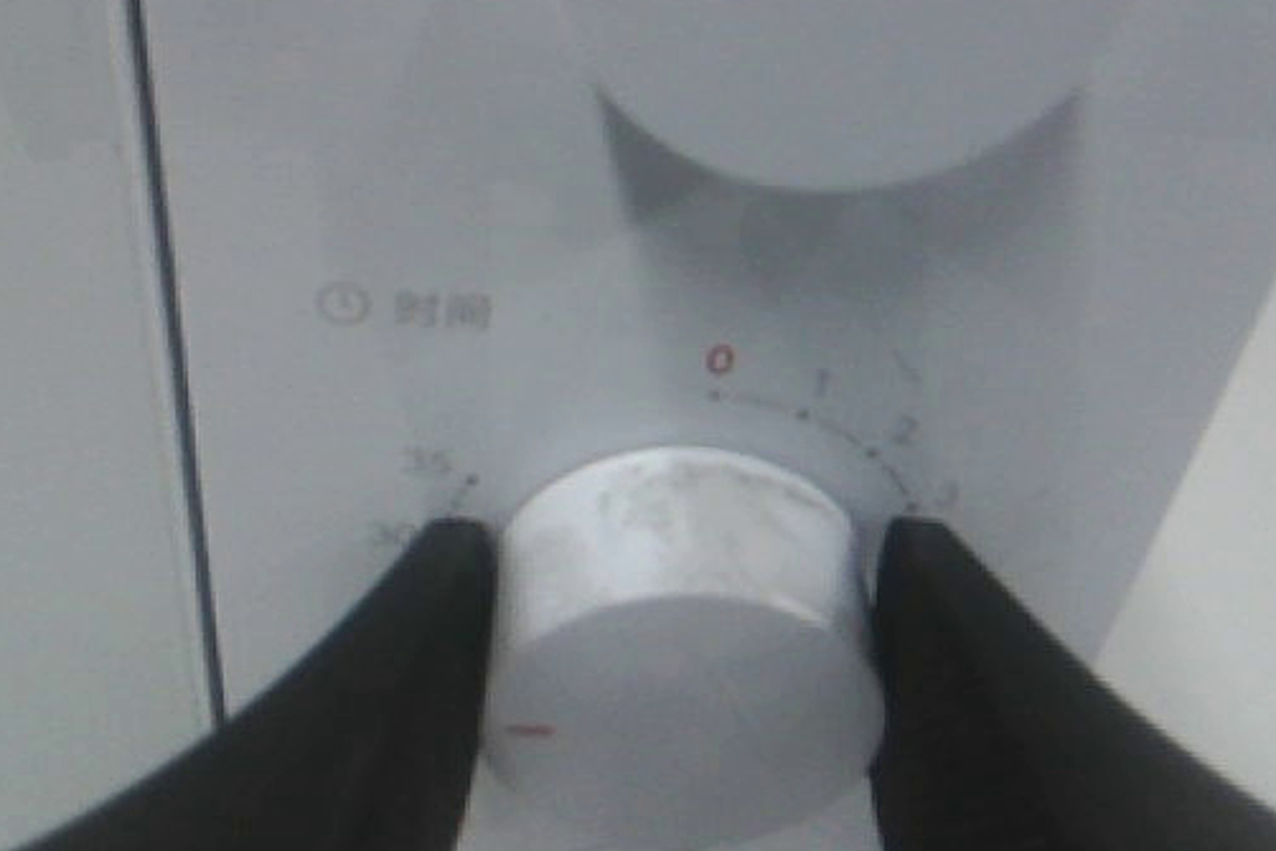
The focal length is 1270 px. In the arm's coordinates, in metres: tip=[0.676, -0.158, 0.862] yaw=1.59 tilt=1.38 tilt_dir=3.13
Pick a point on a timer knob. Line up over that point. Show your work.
Timer knob: pixel (674, 656)
Spot straight below the gripper: (683, 611)
Offset right in the image ~ -0.002 m
Offset up in the image ~ -0.014 m
Image right, in the arm's axes = (cos(yaw), sin(yaw)) = (cos(1.59), sin(1.59)) = (-0.019, 1.000)
Image up, in the arm's axes = (-sin(yaw), cos(yaw)) = (-1.000, -0.019)
Move = offset right * image right + offset up * image up = -0.002 * (-0.019, 1.000) + (-0.014) * (-1.000, -0.019) = (0.014, -0.002) m
Target = tip + move = (0.676, -0.158) + (0.014, -0.002) = (0.690, -0.160) m
Length of the move = sqrt(0.014**2 + (-0.002)**2) = 0.014 m
Lined up already (within 0.02 m)? 0.014 < 0.02, so yes
